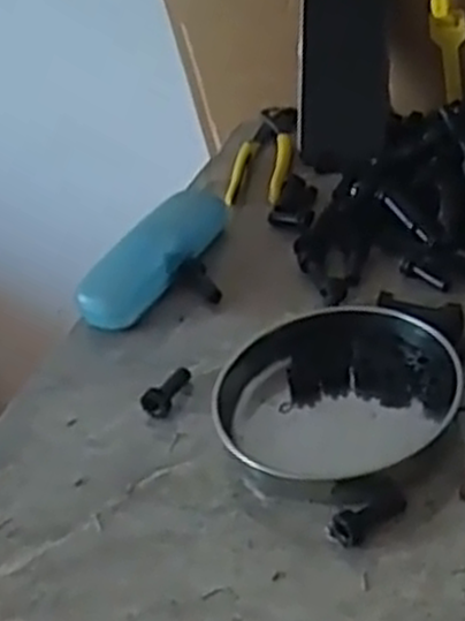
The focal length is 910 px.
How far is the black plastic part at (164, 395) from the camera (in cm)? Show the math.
Edge pixels: (183, 367), (151, 416)
Physical size parallel to the image plane: about 3.6 cm
Apparent size = sqrt((183 - 151)^2 + (416 - 367)^2) = 59 px
Depth = focal length * physical size / apparent size = 910 * 3.6 / 59 = 55.5 cm
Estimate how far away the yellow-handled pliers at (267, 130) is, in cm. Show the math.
Edge pixels: (294, 108), (268, 202)
Physical size parallel to the image plane: about 8.5 cm
Apparent size = sqrt((294 - 268)^2 + (202 - 108)^2) = 98 px
Depth = focal length * physical size / apparent size = 910 * 8.5 / 98 = 78.9 cm
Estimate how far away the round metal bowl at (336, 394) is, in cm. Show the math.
Edge pixels: (212, 392), (463, 392)
Physical size parallel to the image plane: about 14.6 cm
Apparent size = 463 - 212 = 251 px
Depth = focal length * physical size / apparent size = 910 * 14.6 / 251 = 52.9 cm
